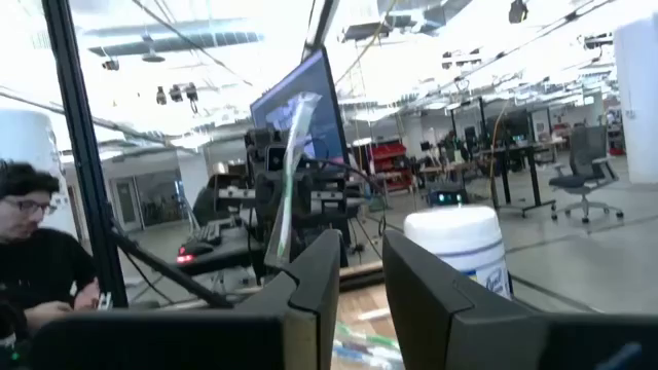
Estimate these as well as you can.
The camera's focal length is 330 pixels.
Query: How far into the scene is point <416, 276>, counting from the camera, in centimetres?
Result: Approx. 7.3 centimetres
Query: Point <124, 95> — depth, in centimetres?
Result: Approx. 494.6 centimetres
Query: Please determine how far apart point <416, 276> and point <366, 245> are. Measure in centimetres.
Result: Approx. 443.5 centimetres
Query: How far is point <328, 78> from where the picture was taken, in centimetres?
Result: Approx. 108.7 centimetres
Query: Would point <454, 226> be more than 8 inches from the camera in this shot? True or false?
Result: True
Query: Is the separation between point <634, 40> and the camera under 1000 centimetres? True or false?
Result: True
